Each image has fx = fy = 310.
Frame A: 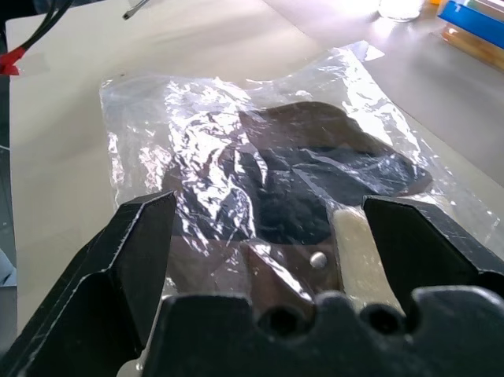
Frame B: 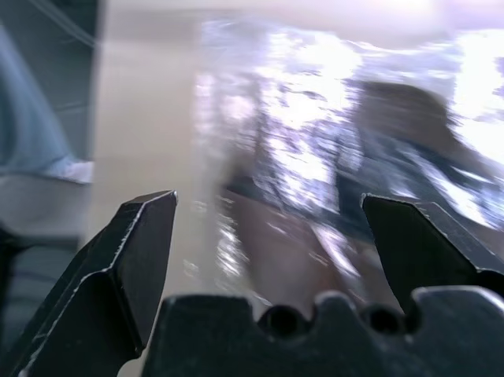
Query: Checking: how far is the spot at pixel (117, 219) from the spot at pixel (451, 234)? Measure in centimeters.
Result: 7.3 cm
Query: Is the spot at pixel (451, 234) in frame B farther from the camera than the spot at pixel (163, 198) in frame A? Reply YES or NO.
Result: NO
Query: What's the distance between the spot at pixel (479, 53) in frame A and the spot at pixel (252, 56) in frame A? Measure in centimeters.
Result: 26.4 cm
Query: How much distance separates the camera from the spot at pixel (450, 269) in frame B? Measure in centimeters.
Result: 6.3 cm
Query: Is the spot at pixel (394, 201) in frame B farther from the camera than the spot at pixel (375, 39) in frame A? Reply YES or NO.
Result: NO
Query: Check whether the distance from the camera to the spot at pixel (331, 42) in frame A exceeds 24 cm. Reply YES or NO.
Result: YES
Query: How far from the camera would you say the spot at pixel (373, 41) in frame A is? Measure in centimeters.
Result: 40.5 cm
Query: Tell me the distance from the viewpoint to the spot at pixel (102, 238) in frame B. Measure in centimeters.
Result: 6.5 cm
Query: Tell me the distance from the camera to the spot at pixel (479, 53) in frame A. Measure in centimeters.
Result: 35.4 cm
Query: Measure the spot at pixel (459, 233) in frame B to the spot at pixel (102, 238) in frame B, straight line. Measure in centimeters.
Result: 7.6 cm
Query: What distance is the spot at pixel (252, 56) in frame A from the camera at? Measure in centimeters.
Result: 39.5 cm
